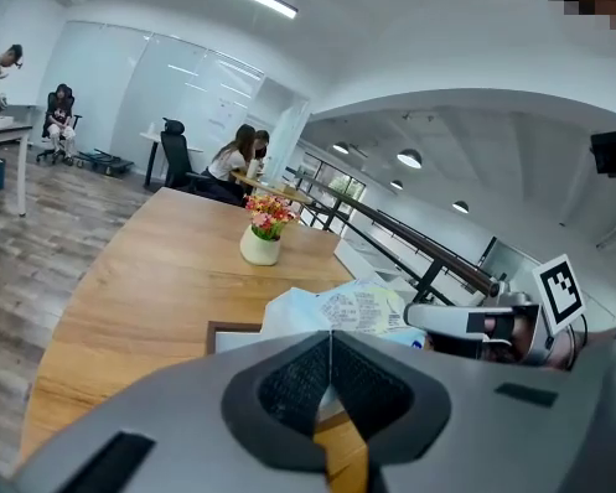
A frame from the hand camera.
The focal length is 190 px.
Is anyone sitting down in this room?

Yes, a few people are.

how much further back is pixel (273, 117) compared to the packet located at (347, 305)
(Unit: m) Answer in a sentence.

The difference in camera distance, pixel (273, 117) minus the packet located at (347, 305), is 2.96 meters.

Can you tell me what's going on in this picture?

A gripper is held over a wooden table with a vase of flowers and a crumpled plastic packet, while a few people sit or stand in the bright room behind.

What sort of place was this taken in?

An indoor office or workspace.

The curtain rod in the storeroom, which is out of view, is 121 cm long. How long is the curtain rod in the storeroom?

The curtain rod is 121 cm long.

